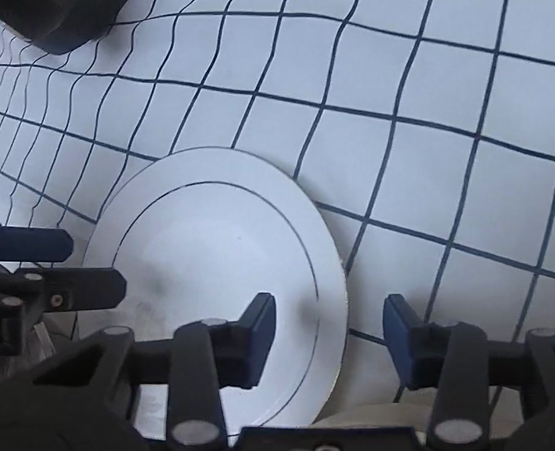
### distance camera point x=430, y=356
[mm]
Its depth is about 99mm.

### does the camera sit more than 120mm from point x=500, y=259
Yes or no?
yes

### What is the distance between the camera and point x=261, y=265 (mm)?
Around 210mm.

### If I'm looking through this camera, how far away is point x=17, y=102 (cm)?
Somewhere near 34.0cm.

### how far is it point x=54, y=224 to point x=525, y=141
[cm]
It's about 28.8cm.

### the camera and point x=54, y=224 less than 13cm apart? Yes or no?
no

